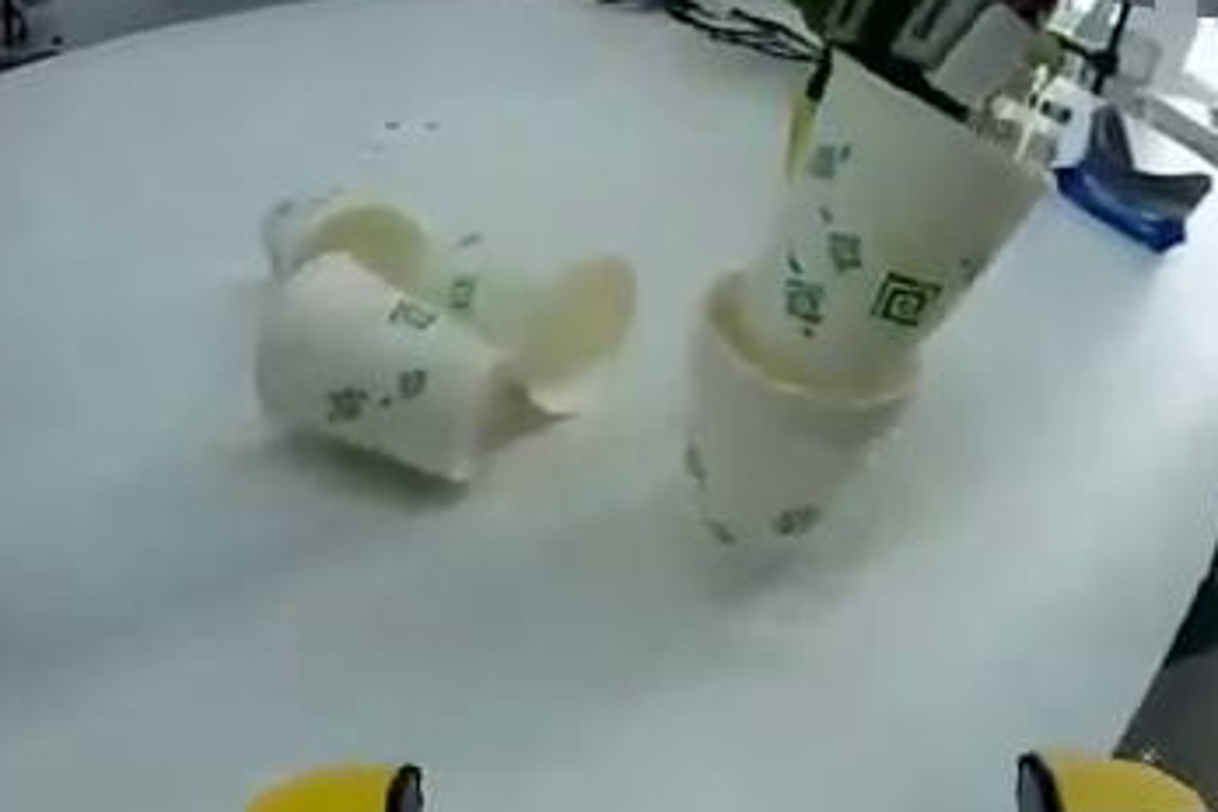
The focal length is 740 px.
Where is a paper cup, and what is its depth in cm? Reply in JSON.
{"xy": [897, 208], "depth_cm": 18.3}
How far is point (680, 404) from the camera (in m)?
0.34
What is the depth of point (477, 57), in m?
0.69
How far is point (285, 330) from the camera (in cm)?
23.7
